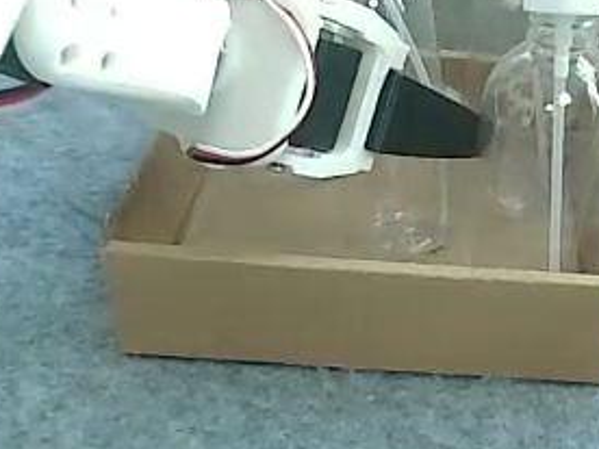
the box @ (370, 309)-the point at (198, 241) closer to camera ... the box @ (370, 309)
depth to the carpet @ (346, 432) ... 0.28 m
the point at (354, 417) camera range ... 0.29 m
the point at (528, 1) camera distance ... 0.25 m
